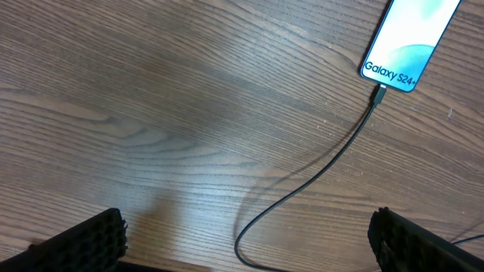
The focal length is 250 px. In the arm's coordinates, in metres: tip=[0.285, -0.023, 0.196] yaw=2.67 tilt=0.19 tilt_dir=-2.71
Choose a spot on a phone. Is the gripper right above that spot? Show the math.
Phone: at (417, 19)
Spot straight below the gripper: (221, 111)
Error right in the image ≈ 0.215 m
Error up in the image ≈ 0.103 m
Image right, in the arm's axes = (cos(yaw), sin(yaw)) = (cos(2.67), sin(2.67)) = (-0.891, 0.454)
Image up, in the arm's axes = (-sin(yaw), cos(yaw)) = (-0.454, -0.891)
Move = error right × image right + error up × image up = 0.215 × (-0.891, 0.454) + 0.103 × (-0.454, -0.891) = (-0.238, 0.006) m
New position = tip + move = (0.285, -0.023) + (-0.238, 0.006) = (0.047, -0.017) m
Distance to move = √((-0.238)² + 0.006²) = 0.238 m
Lined up (within 0.02 m)? 0.238 ≥ 0.02, so no
